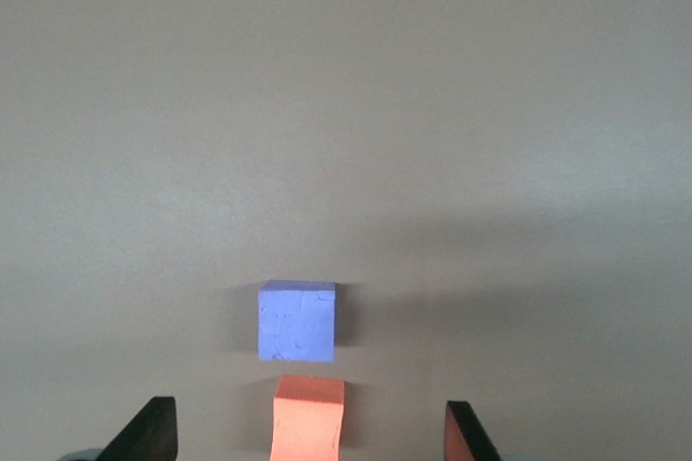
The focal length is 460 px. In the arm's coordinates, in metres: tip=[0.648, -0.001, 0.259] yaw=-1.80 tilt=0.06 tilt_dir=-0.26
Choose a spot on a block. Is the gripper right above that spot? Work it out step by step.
Block: at (295, 308)
Where the gripper would land: (327, 323)
Gap right in the image ≈ -0.026 m
Gap up in the image ≈ 0.013 m
Image right, in the arm's axes = (cos(yaw), sin(yaw)) = (cos(-1.80), sin(-1.80)) = (-0.227, -0.974)
Image up, in the arm's axes = (-sin(yaw), cos(yaw)) = (0.974, -0.227)
Move = gap right × image right + gap up × image up = -0.026 × (-0.227, -0.974) + 0.013 × (0.974, -0.227) = (0.019, 0.022) m
New position = tip + move = (0.648, -0.001) + (0.019, 0.022) = (0.667, 0.021) m
Length of the move = √(0.019² + 0.022²) = 0.029 m
Lined up (within 0.02 m)? 0.029 ≥ 0.02, so no
